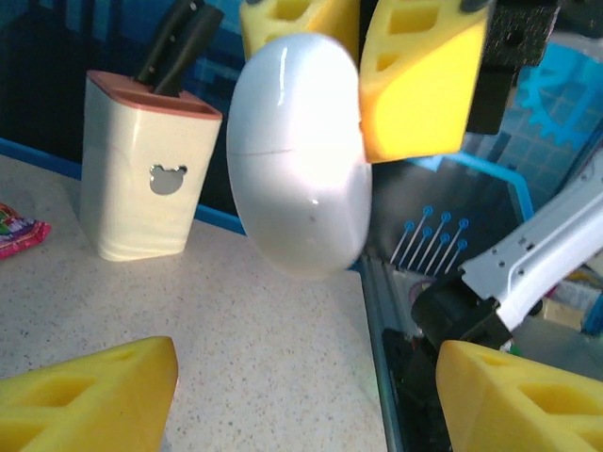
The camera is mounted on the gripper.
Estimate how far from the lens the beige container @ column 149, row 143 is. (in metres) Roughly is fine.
0.40 m.
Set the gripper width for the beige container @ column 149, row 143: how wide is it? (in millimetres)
144 mm.
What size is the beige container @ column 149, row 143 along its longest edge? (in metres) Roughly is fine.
0.21 m.
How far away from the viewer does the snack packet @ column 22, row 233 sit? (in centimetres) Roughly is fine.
41 cm.
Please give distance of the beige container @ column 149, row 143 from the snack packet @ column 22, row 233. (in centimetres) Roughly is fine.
18 cm.
